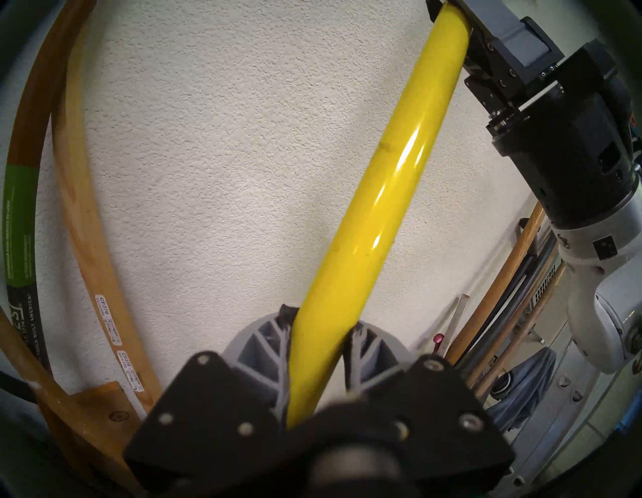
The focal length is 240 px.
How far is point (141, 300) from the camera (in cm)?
25.8
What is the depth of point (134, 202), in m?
0.217
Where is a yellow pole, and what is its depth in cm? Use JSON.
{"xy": [331, 310], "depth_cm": 10.5}
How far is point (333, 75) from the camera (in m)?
0.249
